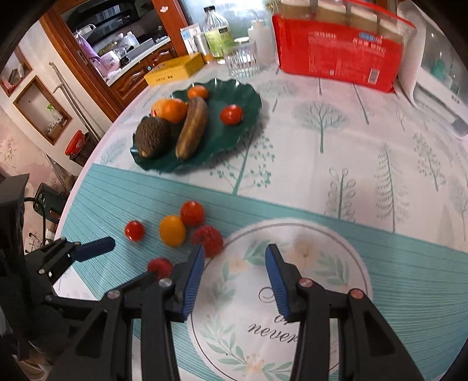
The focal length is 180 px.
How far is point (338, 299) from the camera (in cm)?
6.5
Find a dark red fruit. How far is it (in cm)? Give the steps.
Location: (208, 240)
Endpoints: (197, 228), (219, 252)
Size in pixels = sqrt((219 - 197)^2 + (252 - 228)^2) = 33 px
Real size ≈ 3.3 cm
Distance = focal length * real size / size in pixels = 180 * 3.3 / 33 = 18.0 cm
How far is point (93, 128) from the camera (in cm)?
102.3
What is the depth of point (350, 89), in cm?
26.4
